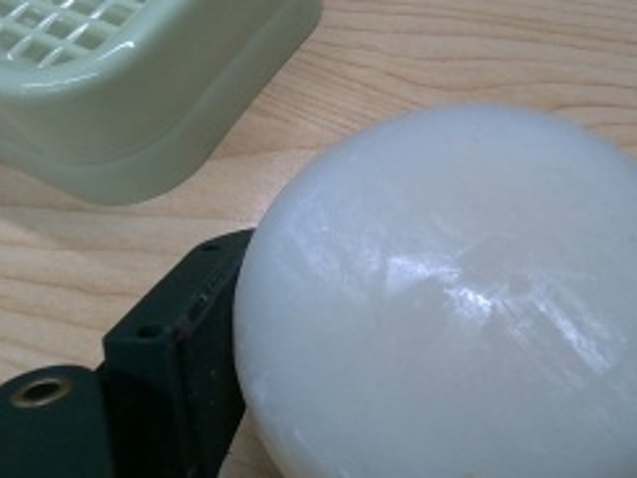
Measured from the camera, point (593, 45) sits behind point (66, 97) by 0.021 meters.
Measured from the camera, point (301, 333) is 0.067 meters away.
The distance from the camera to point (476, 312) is 0.061 meters.
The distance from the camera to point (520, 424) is 0.056 meters.
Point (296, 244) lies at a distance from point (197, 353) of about 0.018 meters.
